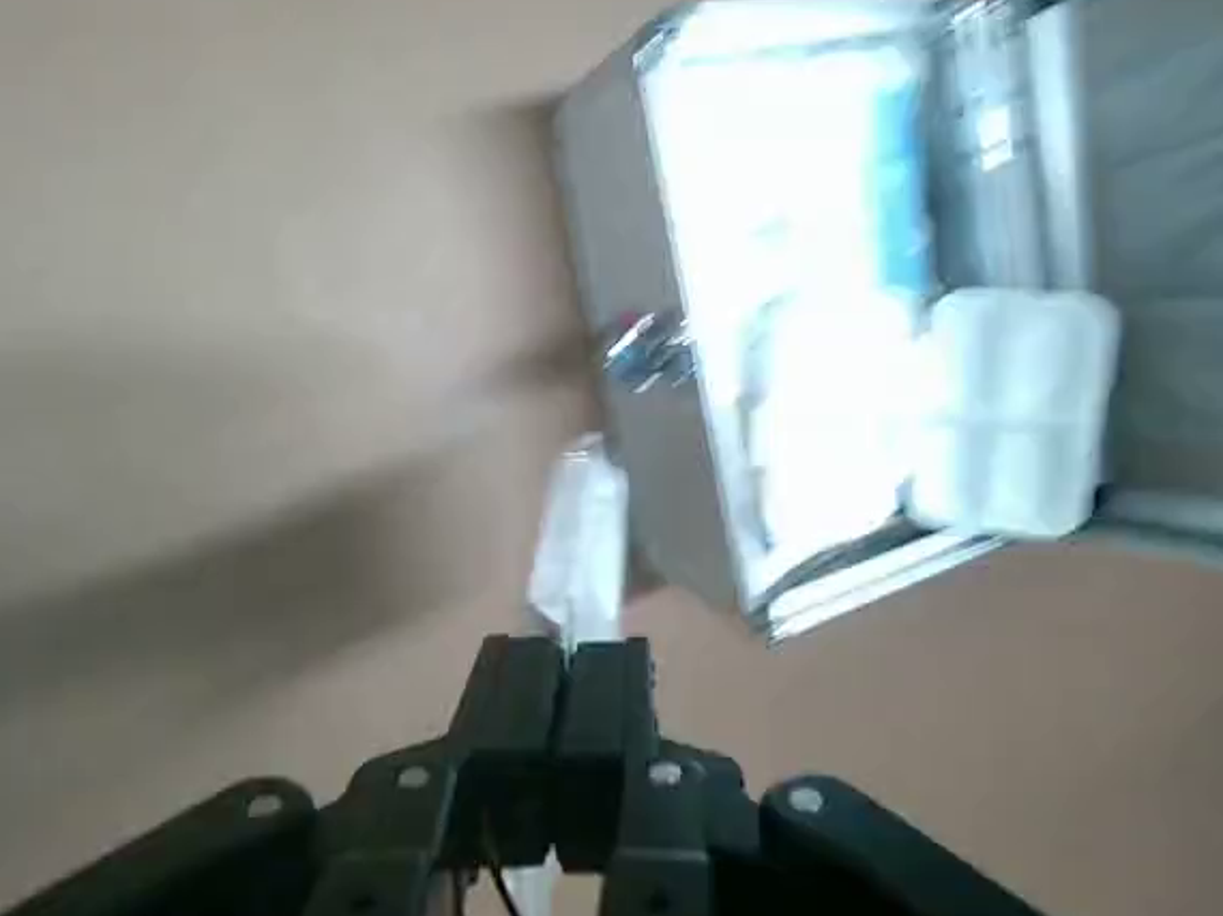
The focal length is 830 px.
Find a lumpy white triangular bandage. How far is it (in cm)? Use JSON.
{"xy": [1009, 438], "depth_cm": 38.5}
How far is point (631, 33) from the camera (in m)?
0.416
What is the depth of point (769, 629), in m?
0.349
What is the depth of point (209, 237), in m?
0.348
